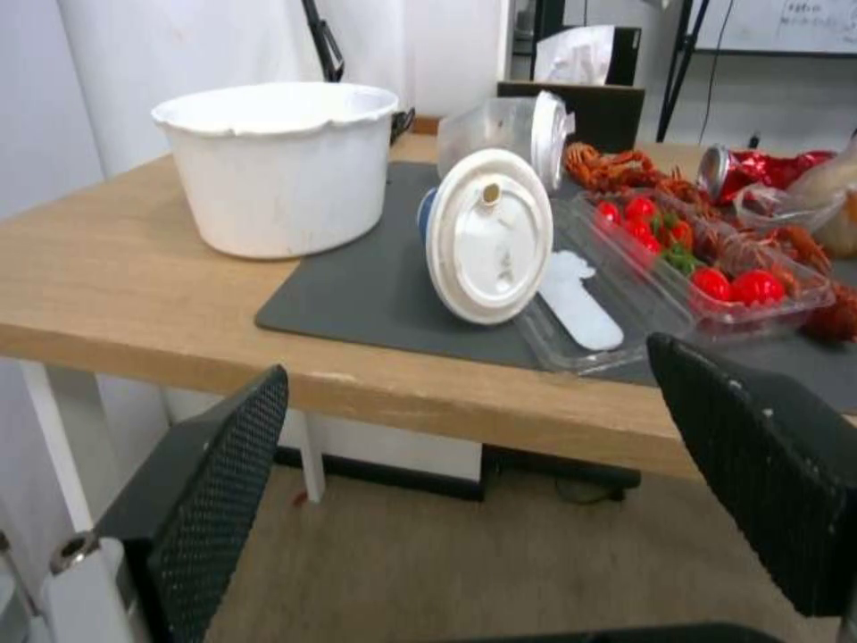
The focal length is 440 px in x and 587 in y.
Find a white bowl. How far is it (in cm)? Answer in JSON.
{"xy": [281, 162], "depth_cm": 34.6}
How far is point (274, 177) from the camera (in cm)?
35.2
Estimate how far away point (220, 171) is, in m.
0.352
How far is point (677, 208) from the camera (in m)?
0.417
